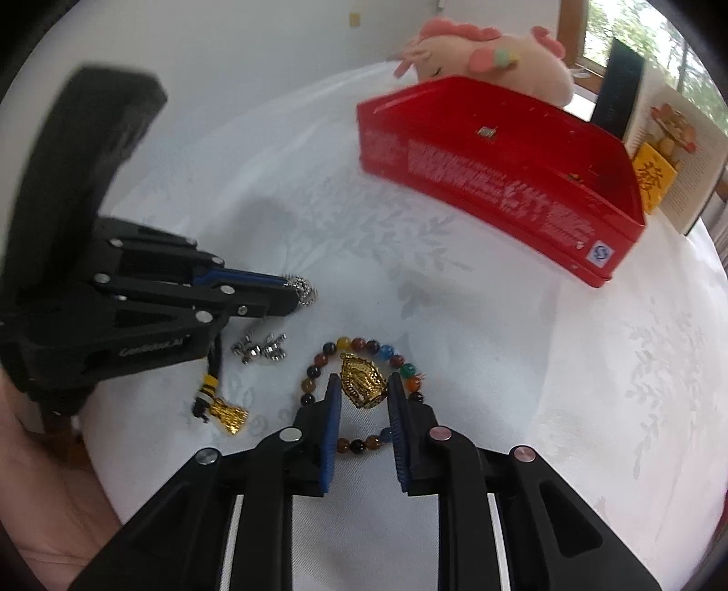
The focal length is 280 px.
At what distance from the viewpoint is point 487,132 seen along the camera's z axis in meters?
0.241

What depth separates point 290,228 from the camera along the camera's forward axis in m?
0.211

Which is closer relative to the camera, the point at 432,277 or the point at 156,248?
the point at 156,248

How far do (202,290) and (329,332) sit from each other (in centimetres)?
7.7

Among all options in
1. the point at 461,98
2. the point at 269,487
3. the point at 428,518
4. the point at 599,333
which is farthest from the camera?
the point at 461,98

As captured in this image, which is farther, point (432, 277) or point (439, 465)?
point (432, 277)

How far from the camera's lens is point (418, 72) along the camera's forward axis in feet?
1.094

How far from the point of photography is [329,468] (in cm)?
7.4

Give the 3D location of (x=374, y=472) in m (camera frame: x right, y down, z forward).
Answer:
(0.005, 0.079, 0.120)

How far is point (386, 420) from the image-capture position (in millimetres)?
133

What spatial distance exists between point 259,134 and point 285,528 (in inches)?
17.82

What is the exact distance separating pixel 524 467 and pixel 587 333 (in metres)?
0.137

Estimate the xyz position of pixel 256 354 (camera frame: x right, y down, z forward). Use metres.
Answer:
(-0.064, 0.027, 0.158)

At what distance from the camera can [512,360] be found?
5.58 inches

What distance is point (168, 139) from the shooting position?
1.616 ft

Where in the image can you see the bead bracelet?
[364, 390]

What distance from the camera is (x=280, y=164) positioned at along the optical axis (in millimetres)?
273

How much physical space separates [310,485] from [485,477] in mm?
50
